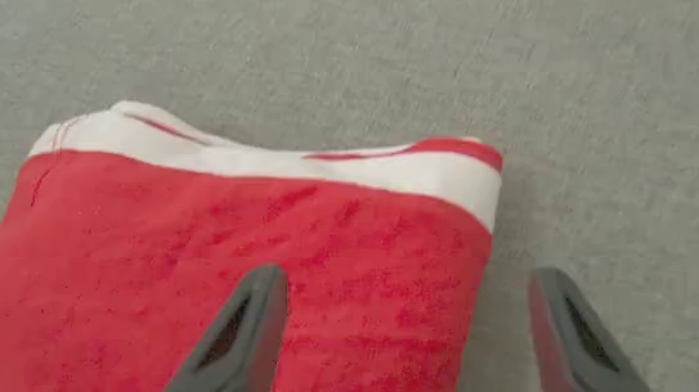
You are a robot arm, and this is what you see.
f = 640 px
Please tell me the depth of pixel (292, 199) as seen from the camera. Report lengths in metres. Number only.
0.174

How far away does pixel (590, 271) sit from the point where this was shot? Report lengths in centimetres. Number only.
17.3

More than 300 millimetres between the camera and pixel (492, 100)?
no

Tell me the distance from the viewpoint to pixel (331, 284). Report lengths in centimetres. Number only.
15.7

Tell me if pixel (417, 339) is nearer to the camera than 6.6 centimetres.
no

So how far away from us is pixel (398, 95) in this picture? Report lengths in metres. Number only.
0.227

